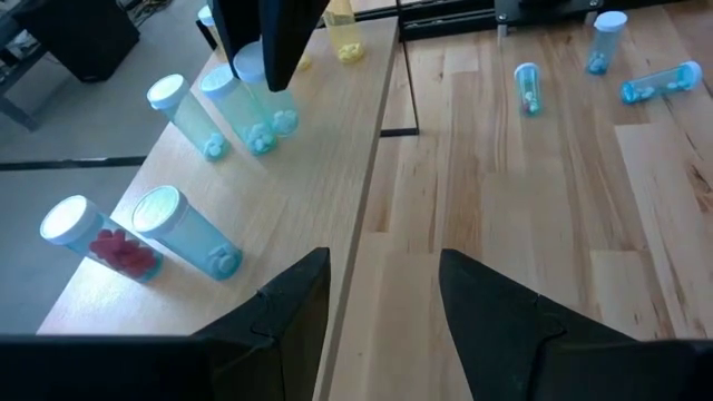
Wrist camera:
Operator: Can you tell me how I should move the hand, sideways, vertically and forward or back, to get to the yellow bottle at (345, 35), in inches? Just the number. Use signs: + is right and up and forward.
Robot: (-0.8, +3.3, +8.6)
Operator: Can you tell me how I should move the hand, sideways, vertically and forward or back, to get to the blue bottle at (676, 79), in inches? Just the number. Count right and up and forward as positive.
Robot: (+12.4, +2.0, +11.5)
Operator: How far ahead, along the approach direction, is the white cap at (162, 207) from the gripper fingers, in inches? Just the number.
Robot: 2.3
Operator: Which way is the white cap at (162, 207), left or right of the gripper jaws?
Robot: left
